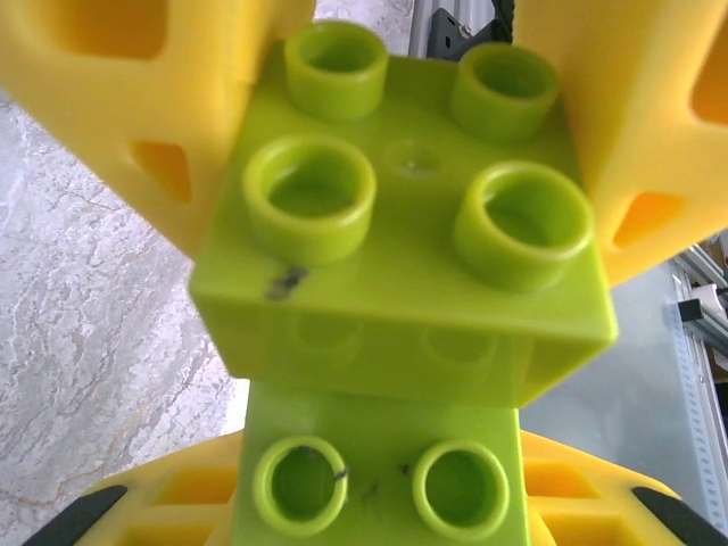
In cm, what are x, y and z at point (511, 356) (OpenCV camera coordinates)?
(1.3, 0.7, 4.0)

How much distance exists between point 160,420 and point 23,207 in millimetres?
99

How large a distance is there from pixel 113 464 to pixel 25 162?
12.3cm

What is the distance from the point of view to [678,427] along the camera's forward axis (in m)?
0.500

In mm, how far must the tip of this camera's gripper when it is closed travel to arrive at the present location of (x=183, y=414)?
122

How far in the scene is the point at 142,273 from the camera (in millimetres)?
191

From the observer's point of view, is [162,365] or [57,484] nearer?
[57,484]

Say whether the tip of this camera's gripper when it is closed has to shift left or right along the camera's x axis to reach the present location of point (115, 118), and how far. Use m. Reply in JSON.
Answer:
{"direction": "left", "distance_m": 0.022}

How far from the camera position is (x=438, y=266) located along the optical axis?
3.7 cm

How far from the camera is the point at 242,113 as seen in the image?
0.040m

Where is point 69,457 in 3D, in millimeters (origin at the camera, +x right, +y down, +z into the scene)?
(-106, 65, 157)

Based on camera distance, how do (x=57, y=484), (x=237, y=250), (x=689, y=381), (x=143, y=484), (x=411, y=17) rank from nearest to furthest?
(x=237, y=250)
(x=143, y=484)
(x=57, y=484)
(x=411, y=17)
(x=689, y=381)

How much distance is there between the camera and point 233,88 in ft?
0.118

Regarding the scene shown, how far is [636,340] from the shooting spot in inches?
19.57

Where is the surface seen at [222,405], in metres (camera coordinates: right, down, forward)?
(-0.065, 0.058, 0.195)

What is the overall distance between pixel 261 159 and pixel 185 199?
1.1cm

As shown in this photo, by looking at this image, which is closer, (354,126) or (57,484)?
(354,126)

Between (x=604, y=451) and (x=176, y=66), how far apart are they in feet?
1.465

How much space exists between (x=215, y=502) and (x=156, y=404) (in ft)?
0.437

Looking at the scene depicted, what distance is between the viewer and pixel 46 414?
0.512 ft

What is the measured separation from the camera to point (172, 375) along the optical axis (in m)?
0.186

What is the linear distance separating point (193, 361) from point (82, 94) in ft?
0.575

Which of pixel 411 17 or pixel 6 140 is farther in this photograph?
pixel 411 17

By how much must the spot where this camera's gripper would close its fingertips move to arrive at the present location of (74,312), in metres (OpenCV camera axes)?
(-0.115, -0.020, 0.078)

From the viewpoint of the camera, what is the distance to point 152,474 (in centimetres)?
6.5

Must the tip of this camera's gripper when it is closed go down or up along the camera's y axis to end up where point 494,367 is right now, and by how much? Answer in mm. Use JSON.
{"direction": "up", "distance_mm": 26}

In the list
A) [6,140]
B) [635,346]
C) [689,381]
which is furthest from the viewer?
[689,381]
